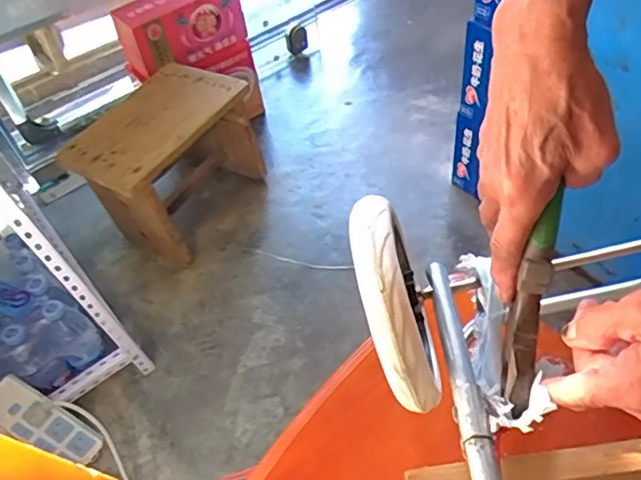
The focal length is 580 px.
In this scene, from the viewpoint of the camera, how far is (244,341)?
1105 mm

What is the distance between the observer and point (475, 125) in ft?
3.717

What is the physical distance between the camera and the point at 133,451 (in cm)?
99.8

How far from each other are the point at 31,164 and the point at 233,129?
0.512 metres

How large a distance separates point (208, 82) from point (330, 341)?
0.572 meters

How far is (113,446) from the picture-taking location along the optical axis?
994 mm

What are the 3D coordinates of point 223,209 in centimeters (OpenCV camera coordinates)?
(-22.9, -7.1, 137.4)

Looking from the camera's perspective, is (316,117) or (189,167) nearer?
(189,167)

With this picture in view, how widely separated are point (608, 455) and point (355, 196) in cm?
111.8

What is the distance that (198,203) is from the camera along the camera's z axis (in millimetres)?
1332

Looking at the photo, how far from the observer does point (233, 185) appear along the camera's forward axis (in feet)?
4.565

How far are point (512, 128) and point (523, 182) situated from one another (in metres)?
0.029

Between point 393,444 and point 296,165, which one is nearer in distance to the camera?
point 393,444

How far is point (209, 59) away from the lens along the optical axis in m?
1.344

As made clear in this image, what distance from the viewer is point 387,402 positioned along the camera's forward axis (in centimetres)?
54.2

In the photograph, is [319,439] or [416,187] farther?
[416,187]

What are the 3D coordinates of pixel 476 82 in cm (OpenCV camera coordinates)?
(29.4, -29.7, 107.0)

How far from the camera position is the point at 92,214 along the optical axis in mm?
1358

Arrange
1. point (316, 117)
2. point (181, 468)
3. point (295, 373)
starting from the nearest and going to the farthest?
point (181, 468) < point (295, 373) < point (316, 117)

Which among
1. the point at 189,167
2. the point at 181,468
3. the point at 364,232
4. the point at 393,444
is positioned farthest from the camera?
the point at 189,167

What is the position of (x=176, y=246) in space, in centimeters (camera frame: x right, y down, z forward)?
(-29.1, 1.4, 118.3)

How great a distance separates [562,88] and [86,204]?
4.241 feet

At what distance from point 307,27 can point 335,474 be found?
144.0cm
